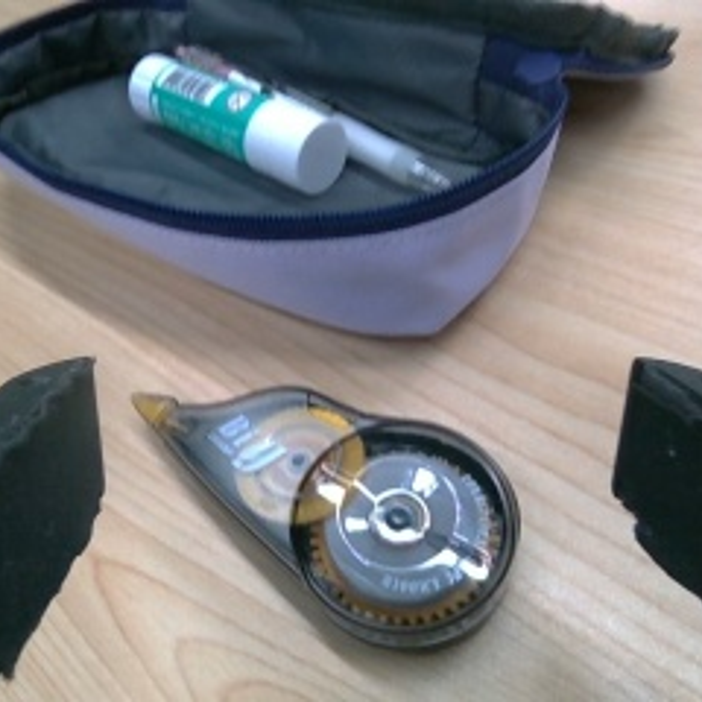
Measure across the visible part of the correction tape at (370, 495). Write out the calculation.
Physical size ~ 4.2 cm
Opposite edges: (270, 546), (400, 420)
Apparent size = sqrt((400 - 270)**2 + (546 - 420)**2) = 181 px
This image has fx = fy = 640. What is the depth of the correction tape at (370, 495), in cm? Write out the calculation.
Depth = focal length * physical size / apparent size = 640 * 4.2 / 181 = 14.9 cm
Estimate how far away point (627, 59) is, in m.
0.195
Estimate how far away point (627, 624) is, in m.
0.128
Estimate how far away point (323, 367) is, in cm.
18.2
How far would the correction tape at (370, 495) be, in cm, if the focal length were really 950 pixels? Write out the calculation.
Depth = focal length * physical size / apparent size = 950 * 4.2 / 181 = 22.0 cm
